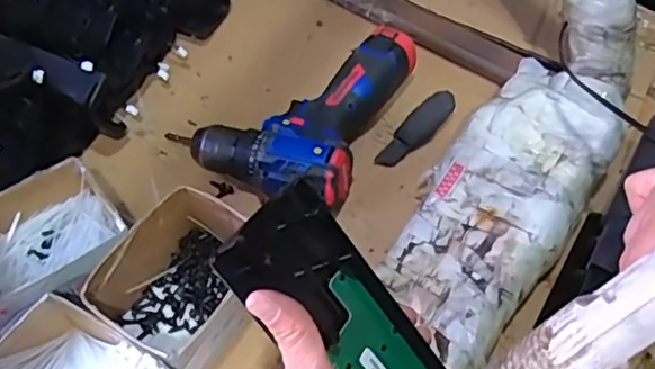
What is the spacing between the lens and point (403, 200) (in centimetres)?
59.4

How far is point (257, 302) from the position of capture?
0.995 ft

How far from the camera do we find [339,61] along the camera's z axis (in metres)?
0.69

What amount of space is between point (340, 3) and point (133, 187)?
1.027ft

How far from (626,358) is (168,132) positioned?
47.8 centimetres

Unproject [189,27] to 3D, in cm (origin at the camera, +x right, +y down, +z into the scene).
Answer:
(-14.9, -17.0, 70.0)

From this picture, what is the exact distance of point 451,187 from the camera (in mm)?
554

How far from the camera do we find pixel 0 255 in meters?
0.51

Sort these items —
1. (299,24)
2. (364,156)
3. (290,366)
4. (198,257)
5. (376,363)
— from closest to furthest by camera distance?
(290,366), (376,363), (198,257), (364,156), (299,24)

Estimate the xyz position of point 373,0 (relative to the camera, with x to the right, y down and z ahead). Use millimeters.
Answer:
(50, -202, 712)

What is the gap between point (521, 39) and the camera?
692 mm

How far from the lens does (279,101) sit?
66.4cm

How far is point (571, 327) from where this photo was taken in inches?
11.13

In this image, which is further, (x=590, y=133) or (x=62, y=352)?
(x=590, y=133)

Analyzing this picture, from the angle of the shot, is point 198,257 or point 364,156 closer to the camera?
point 198,257

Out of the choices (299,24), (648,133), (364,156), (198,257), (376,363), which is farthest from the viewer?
(299,24)

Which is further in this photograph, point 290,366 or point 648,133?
point 648,133

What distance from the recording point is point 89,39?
0.60m

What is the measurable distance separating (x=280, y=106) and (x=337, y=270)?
0.34 metres

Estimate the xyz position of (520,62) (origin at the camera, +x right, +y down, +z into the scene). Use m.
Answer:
(0.197, -0.125, 0.662)

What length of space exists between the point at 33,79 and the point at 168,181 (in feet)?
0.47

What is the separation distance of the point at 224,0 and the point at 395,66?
0.737ft

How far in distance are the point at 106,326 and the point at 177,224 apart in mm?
107
